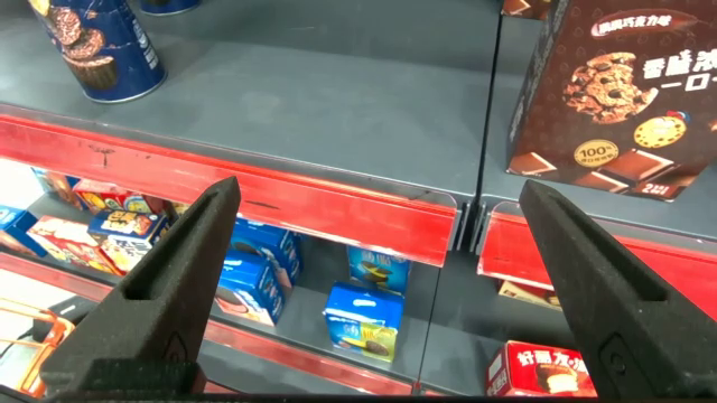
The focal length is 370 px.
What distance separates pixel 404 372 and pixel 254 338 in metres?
0.25

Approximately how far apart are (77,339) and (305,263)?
0.61 meters

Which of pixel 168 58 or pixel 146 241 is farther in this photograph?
pixel 146 241

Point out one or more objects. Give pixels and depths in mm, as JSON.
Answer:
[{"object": "brown cookie box", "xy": [627, 101], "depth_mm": 170}]

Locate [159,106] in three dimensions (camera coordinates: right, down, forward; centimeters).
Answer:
(-16.0, -7.7, 29.5)

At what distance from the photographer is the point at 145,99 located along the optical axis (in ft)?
0.99

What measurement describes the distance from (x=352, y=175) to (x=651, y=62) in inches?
6.19

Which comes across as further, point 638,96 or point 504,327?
point 504,327

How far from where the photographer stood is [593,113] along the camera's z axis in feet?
0.59

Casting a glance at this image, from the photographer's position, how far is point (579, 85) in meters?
0.17

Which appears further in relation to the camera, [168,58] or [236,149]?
[168,58]

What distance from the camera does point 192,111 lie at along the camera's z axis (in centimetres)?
28.8

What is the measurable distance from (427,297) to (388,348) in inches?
5.34

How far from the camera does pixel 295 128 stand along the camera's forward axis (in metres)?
0.27

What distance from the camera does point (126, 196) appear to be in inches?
25.59

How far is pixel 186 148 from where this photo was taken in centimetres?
26.5

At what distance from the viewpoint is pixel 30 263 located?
0.65 m

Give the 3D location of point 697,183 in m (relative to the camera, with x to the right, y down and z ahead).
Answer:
(0.201, -0.011, 0.214)
